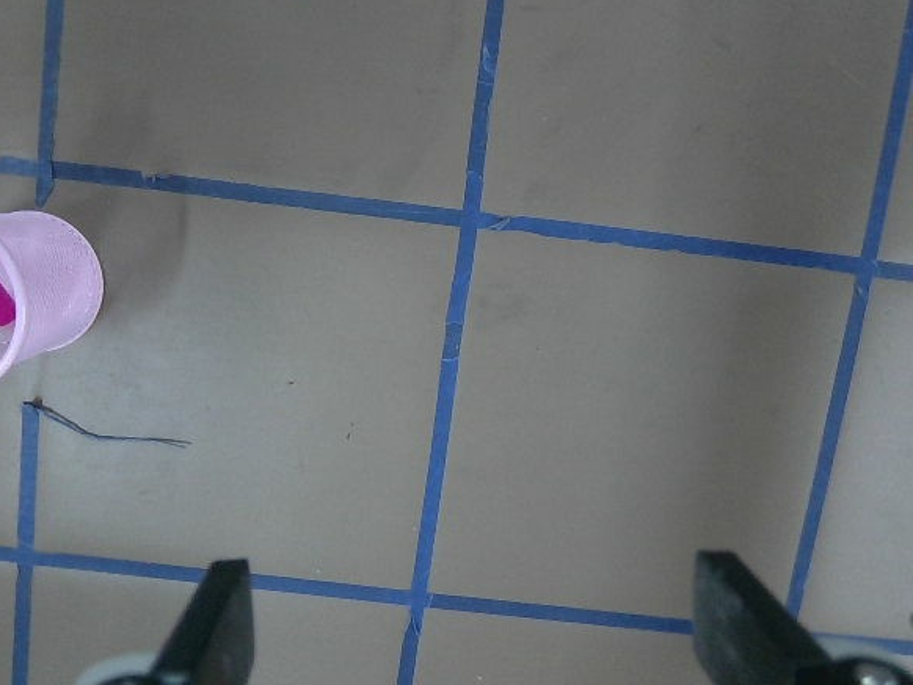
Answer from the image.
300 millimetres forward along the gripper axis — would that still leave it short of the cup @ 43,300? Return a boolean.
False

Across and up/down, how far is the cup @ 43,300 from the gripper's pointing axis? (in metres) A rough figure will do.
Left 0.19 metres and up 0.04 metres.

